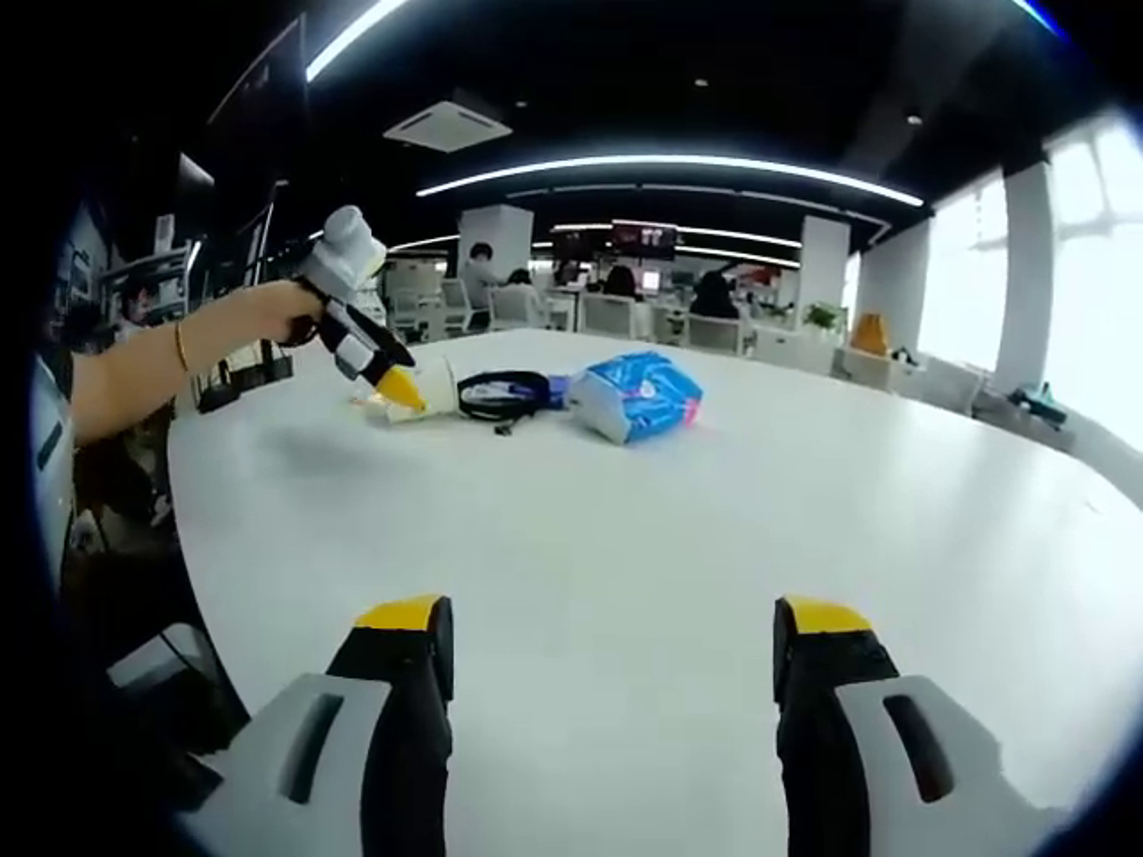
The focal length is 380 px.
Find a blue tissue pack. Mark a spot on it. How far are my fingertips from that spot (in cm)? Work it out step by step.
Where the fingertips would meet: at (636, 586), depth ≈ 12.8 cm
Blue tissue pack: at (633, 397), depth ≈ 40.2 cm
Ahead = object depth - fingertip depth = 40.2 - 12.8 = 27.4 cm
Right of the fingertips ≈ 1.9 cm
Down from the fingertips ≈ -9.3 cm
Total distance = √(ahead² + right² + down²) = √(27.4² + 1.9² + (-9.3)²) = 29.0 cm
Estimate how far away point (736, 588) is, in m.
0.205
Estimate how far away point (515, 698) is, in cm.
13.0
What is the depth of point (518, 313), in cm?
379.3
